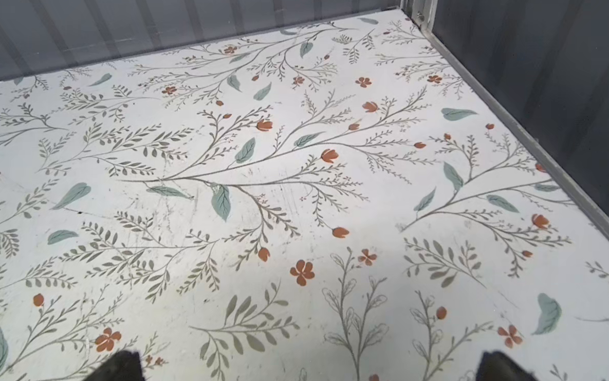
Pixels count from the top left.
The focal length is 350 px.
> Along the viewing direction, how far away is point 463,285? No need to be exact. Say it as you would aloud.
Two hundred twenty-four millimetres
> Who is nearer to the camera, point 1,138 or point 490,194?
Point 490,194
> i need the depth for point 137,162
No need to be exact. Say it as you would aloud.
Three hundred fourteen millimetres
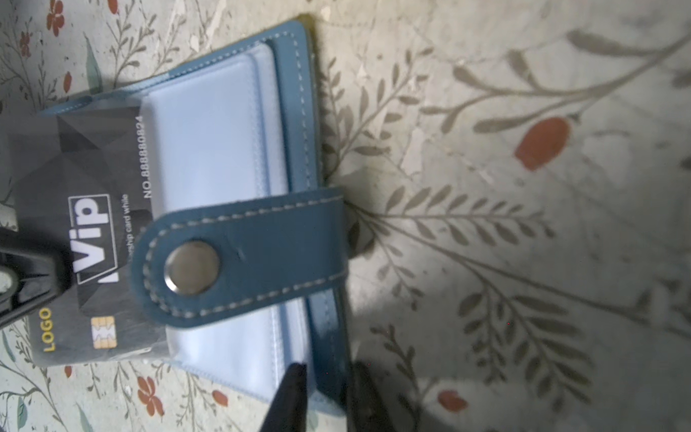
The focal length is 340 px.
> Along the viewing direction, how far away is the credit card at pixel 91,185? No need to be exact. Say it as you would aloud.
One hundred nineteen millimetres
> i need the depth for the card holder at pixel 301,102
No need to be exact. Say it as you would aloud.
Eighty-nine millimetres
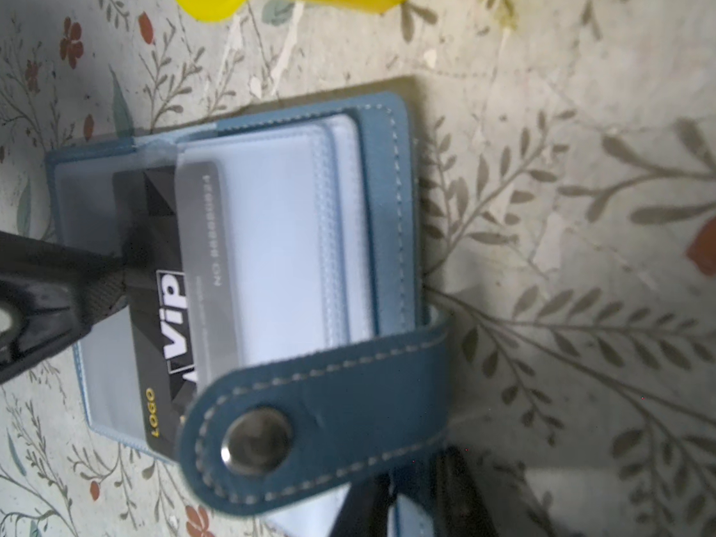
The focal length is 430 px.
> Along the viewing direction, how far away is point 420,166? No need to be exact. Say it as you would aloud.
Eighty-eight millimetres
> i need the depth for point 315,138
No need to be exact. Say it as you would aloud.
Eighty-nine millimetres
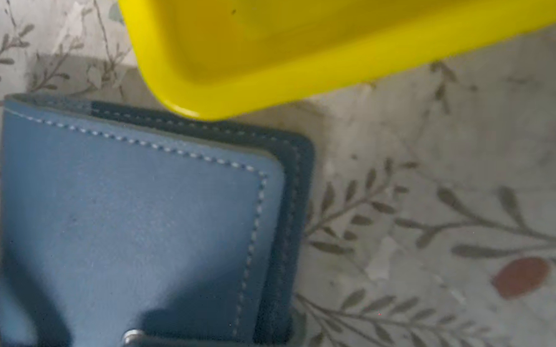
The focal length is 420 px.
> Along the viewing direction, how far away is point 371,106? No need to be exact. Say it as you would aloud.
One hundred one millimetres
> i need the depth for point 401,238
No need to be exact. Say it as you would aloud.
One hundred seven millimetres
